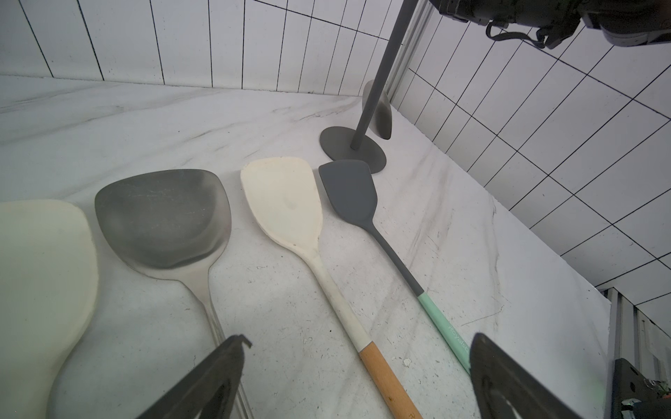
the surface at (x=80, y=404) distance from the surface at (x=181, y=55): 46.3 cm
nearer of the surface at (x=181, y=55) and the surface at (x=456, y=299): the surface at (x=456, y=299)
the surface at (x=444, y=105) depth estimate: 66.3 cm
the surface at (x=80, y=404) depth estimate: 14.8 cm
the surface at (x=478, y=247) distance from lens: 40.8 cm
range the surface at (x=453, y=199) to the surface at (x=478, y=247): 10.7 cm
